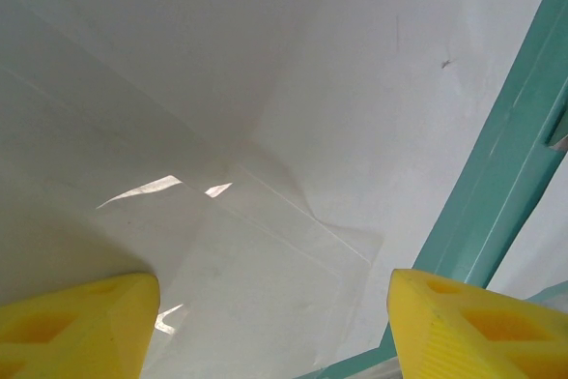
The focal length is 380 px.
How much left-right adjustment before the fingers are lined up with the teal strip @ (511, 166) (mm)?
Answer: 92 mm right
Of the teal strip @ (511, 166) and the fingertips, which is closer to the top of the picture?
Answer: the teal strip @ (511, 166)
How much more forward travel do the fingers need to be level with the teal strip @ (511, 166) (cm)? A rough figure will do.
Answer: 6 cm
